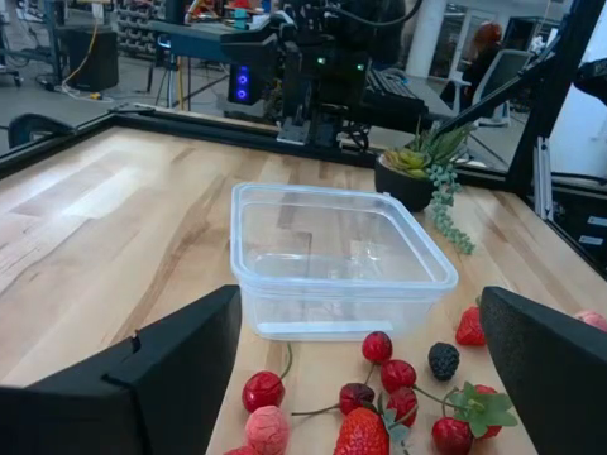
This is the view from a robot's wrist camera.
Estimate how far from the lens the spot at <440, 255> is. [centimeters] 32.3
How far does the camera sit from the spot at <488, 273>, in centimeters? 46.0
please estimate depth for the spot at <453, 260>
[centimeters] 47.3
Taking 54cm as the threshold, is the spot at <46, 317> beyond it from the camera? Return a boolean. False
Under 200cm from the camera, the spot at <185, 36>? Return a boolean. True
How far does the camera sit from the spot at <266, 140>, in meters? 0.737
